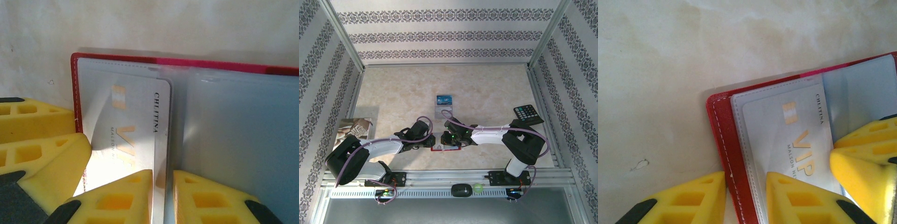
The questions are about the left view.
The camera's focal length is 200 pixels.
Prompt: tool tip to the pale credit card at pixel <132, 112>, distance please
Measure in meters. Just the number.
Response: 0.035

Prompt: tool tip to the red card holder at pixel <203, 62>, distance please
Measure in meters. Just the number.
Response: 0.056

